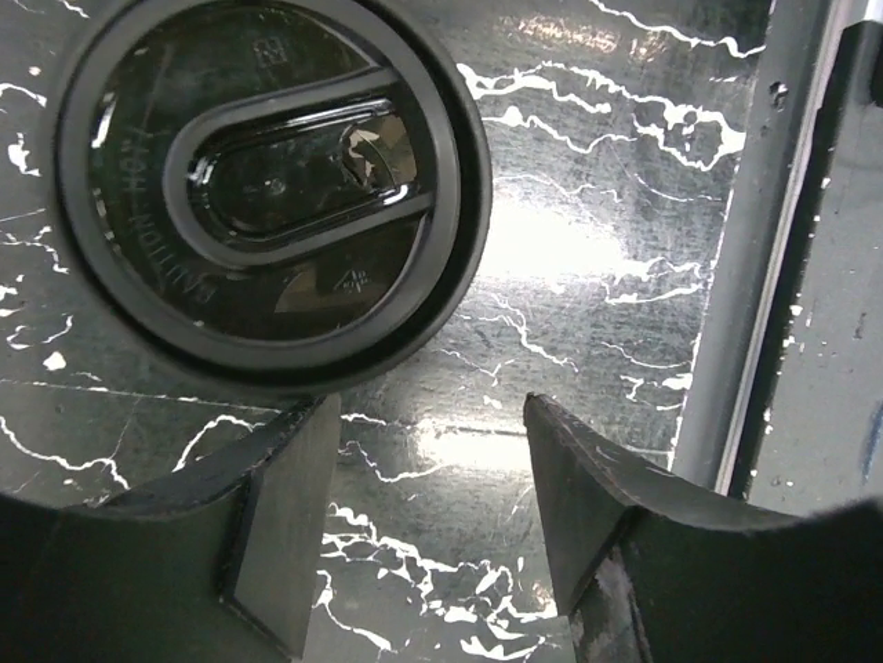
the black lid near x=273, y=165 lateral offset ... Left: 1in
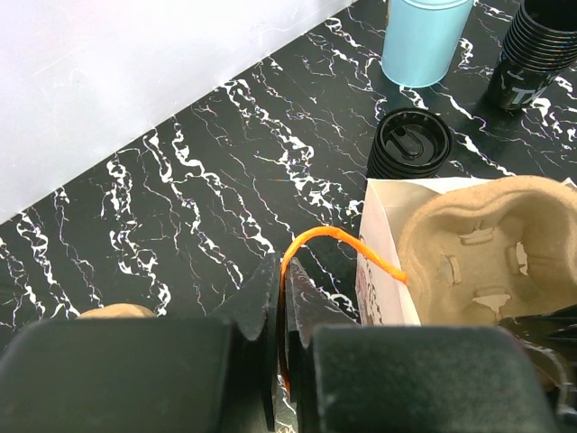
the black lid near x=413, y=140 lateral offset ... Right: 6in
